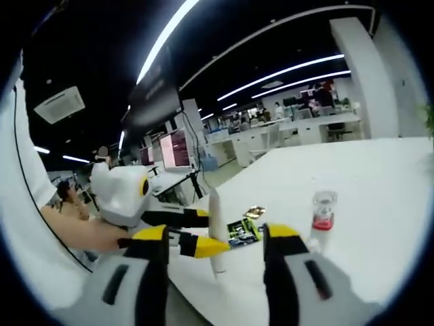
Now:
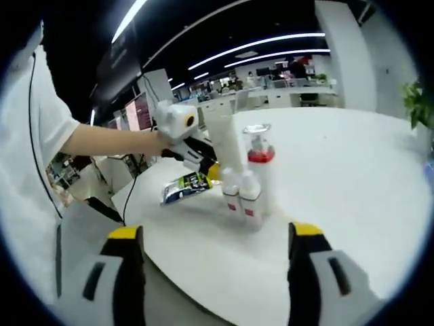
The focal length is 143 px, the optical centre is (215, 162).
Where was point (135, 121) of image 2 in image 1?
[171, 155]
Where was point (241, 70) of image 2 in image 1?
[267, 100]
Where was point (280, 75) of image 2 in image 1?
[306, 103]
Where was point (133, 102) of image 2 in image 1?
[169, 136]
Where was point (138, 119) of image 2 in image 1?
[174, 155]
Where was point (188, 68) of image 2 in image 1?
[217, 99]
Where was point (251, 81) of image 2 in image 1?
[279, 111]
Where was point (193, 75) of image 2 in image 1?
[222, 106]
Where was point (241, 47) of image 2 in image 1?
[266, 77]
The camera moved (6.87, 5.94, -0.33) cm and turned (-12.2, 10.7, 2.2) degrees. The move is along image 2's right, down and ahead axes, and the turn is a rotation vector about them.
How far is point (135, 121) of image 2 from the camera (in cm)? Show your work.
Same point in image 1: (171, 155)
Lens distortion: too large to triangulate
Estimated depth ≈ 78.1 cm
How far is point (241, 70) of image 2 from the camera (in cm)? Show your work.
Same point in image 1: (267, 100)
Lens distortion: too large to triangulate
Estimated depth ≈ 468.1 cm
